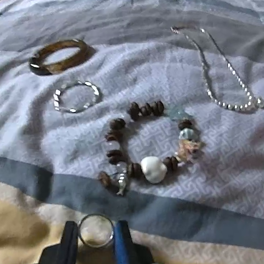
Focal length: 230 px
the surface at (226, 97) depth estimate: 18.6 cm
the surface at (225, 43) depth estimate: 25.3 cm
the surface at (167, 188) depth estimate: 13.3 cm
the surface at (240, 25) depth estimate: 30.0 cm
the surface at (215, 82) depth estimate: 20.0 cm
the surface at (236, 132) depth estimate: 16.0 cm
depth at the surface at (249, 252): 10.3 cm
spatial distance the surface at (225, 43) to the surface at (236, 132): 15.2 cm
